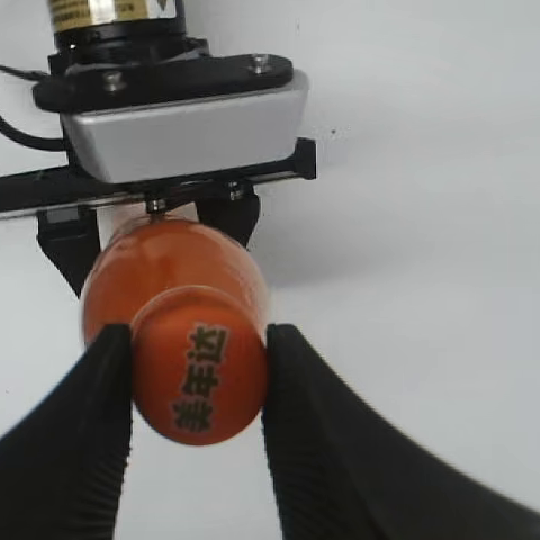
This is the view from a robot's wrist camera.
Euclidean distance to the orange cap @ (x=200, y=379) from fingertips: 14 mm
